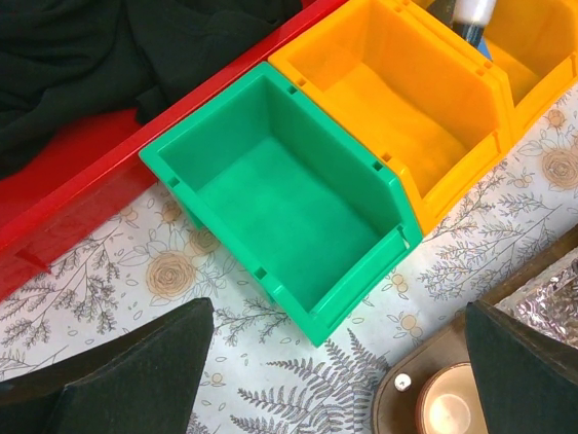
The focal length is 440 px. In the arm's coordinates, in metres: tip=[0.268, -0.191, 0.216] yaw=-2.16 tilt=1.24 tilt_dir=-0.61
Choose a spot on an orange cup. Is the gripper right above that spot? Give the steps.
Orange cup: at (451, 424)
Going straight down, the gripper lands at: (327, 371)
Error right in the picture ≈ 0.073 m
Error up in the picture ≈ -0.038 m
Picture right, in the arm's axes = (cos(yaw), sin(yaw)) = (cos(-2.16), sin(-2.16)) = (-0.556, -0.831)
Picture up, in the arm's axes = (-sin(yaw), cos(yaw)) = (0.831, -0.556)
Move = error right · picture right + error up · picture up = 0.073 · (-0.556, -0.831) + (-0.038) · (0.831, -0.556) = (-0.072, -0.040) m
Target = tip + move = (0.268, -0.191) + (-0.072, -0.040) = (0.196, -0.231) m
Distance to move = √((-0.072)² + (-0.040)²) = 0.082 m
Lined up (within 0.02 m)? 0.082 ≥ 0.02, so no
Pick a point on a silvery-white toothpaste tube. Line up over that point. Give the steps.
Silvery-white toothpaste tube: at (466, 23)
Going straight down, the gripper lands at: (327, 371)
Error right in the picture ≈ 0.119 m
Error up in the picture ≈ 0.296 m
Picture right, in the arm's axes = (cos(yaw), sin(yaw)) = (cos(-2.16), sin(-2.16)) = (-0.556, -0.831)
Picture up, in the arm's axes = (-sin(yaw), cos(yaw)) = (0.831, -0.556)
Move = error right · picture right + error up · picture up = 0.119 · (-0.556, -0.831) + 0.296 · (0.831, -0.556) = (0.180, -0.263) m
Target = tip + move = (0.268, -0.191) + (0.180, -0.263) = (0.448, -0.454) m
Distance to move = √(0.180² + (-0.263)²) = 0.319 m
Already lined up (within 0.02 m)? 0.319 ≥ 0.02, so no
